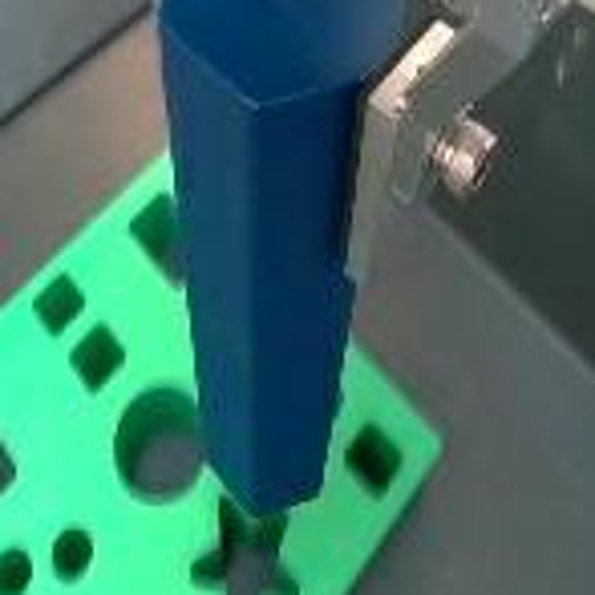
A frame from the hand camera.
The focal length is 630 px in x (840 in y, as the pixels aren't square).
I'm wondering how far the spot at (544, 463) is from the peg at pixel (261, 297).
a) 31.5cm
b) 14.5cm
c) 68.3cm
a
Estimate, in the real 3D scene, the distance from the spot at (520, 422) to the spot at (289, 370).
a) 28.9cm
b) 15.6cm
a
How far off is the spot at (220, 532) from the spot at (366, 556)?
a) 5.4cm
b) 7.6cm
b
